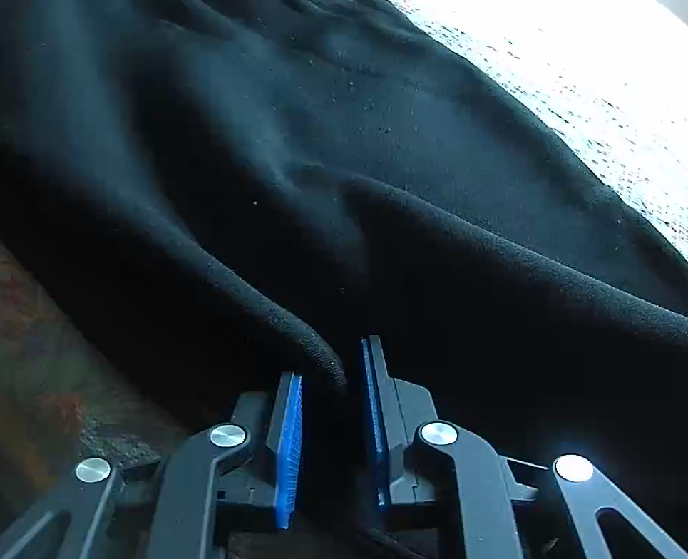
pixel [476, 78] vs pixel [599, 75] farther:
Pixel [599, 75].
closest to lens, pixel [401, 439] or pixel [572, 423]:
Pixel [401, 439].
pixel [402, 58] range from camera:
19 centimeters.
